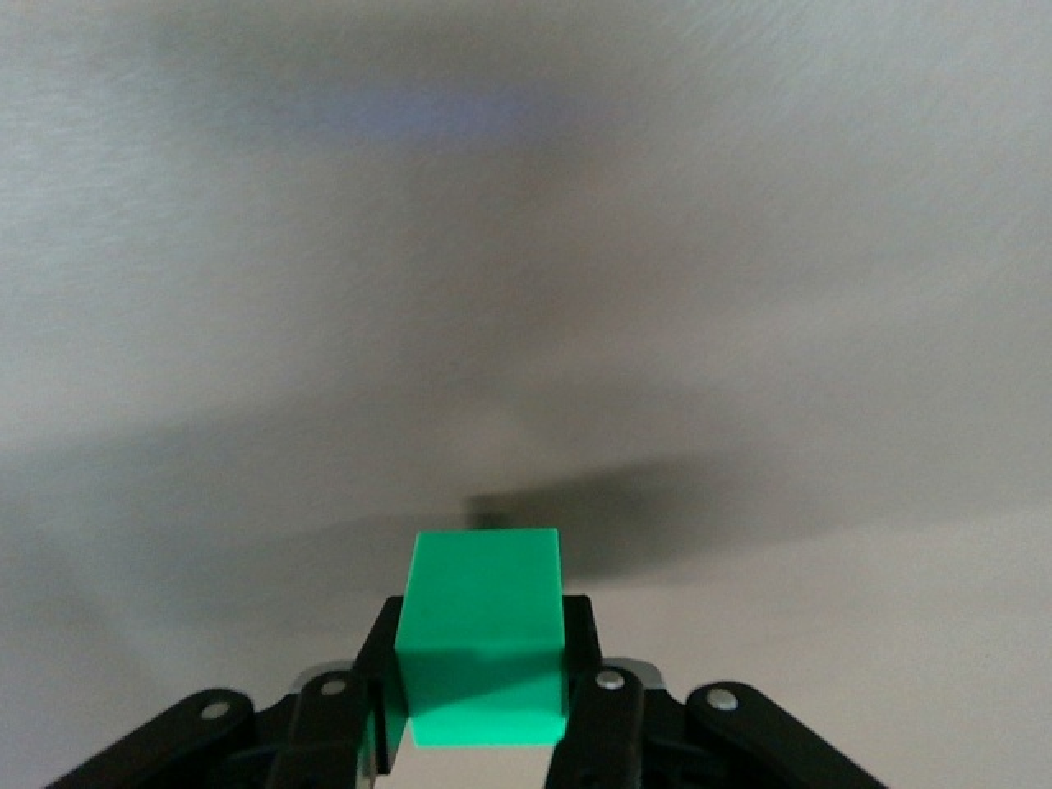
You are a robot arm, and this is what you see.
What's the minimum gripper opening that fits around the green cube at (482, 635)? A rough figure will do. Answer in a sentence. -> The real-world width of the green cube at (482, 635) is close to 3 centimetres.
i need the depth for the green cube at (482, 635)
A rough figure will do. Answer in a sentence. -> The camera sees the green cube at (482, 635) at a depth of 13 centimetres.
